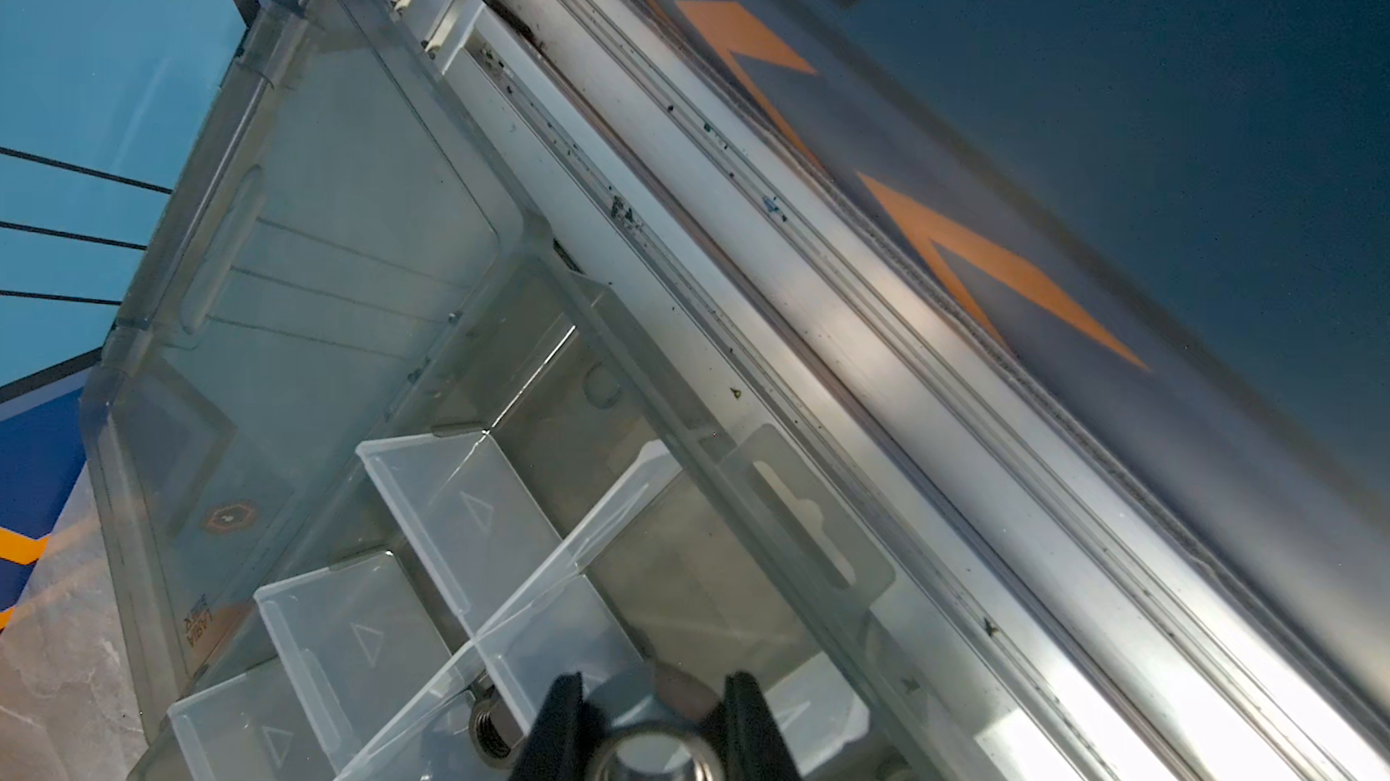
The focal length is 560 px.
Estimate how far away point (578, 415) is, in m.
0.20
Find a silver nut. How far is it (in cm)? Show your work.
Position in the image: (653, 775)
Edges: (591, 759), (718, 759)
Apparent size = 718 - 591 = 127 px
True size ≈ 1.6 cm
Depth = focal length * true size / apparent size = 560 * 1.6 / 127 = 7.1 cm
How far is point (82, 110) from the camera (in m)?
0.24
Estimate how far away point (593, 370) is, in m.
0.20
